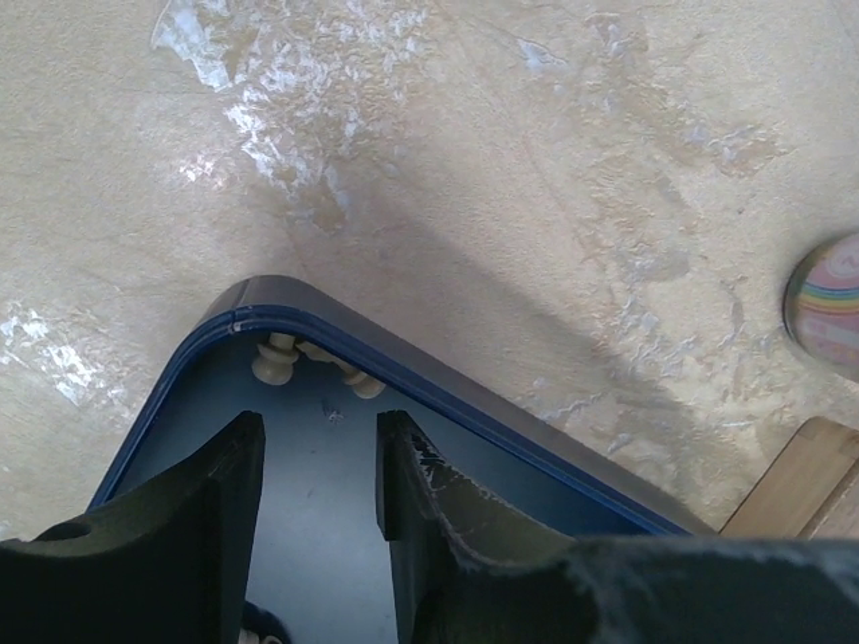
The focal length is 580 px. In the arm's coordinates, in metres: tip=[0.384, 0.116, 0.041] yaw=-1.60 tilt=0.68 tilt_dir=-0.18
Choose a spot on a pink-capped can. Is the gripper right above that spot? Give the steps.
Pink-capped can: pixel (852, 287)
Where the gripper would land: (321, 398)
Offset right in the picture ≈ 0.151 m
Offset up in the picture ≈ 0.034 m
Picture right, in the arm's axes = (cos(yaw), sin(yaw)) = (cos(-1.60), sin(-1.60)) = (-0.029, -1.000)
Picture up, in the arm's axes = (-sin(yaw), cos(yaw)) = (1.000, -0.029)
Move = offset right × picture right + offset up × picture up = 0.151 × (-0.029, -1.000) + 0.034 × (1.000, -0.029) = (0.030, -0.152) m
Target = tip + move = (0.384, 0.116) + (0.030, -0.152) = (0.414, -0.036) m
Length of the move = √(0.030² + (-0.152)²) = 0.155 m
Lined up (within 0.02 m)? 0.155 ≥ 0.02, so no
